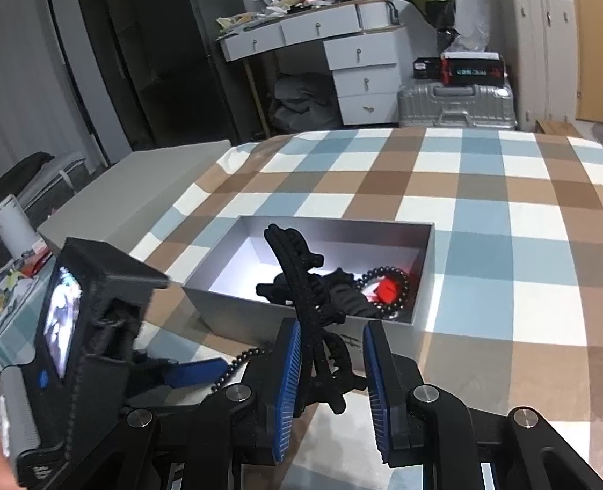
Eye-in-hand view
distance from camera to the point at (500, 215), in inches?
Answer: About 12 in
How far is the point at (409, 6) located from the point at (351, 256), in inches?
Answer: About 69 in
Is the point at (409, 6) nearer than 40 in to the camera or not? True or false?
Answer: False
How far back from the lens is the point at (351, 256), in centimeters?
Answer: About 29 cm
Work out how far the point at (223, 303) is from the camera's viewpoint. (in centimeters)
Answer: About 24 cm
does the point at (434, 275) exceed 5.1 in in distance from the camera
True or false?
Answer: True
